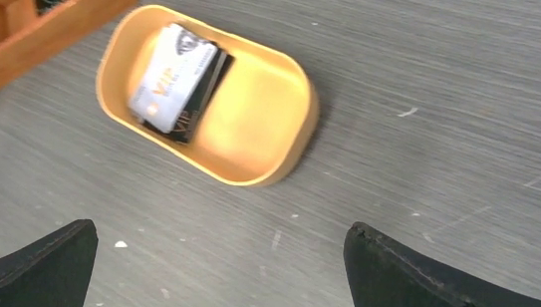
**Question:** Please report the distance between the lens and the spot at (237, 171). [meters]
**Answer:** I'd estimate 0.350 m.

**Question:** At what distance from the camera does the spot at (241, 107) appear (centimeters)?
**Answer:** I'd say 35.8 cm.

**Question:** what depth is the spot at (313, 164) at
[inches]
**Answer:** 13.3 in from the camera.

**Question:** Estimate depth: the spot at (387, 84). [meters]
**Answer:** Somewhere near 0.327 m.

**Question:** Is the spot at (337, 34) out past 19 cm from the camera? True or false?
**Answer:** true

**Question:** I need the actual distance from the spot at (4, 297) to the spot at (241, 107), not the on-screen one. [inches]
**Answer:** It comes to 11.3 in.

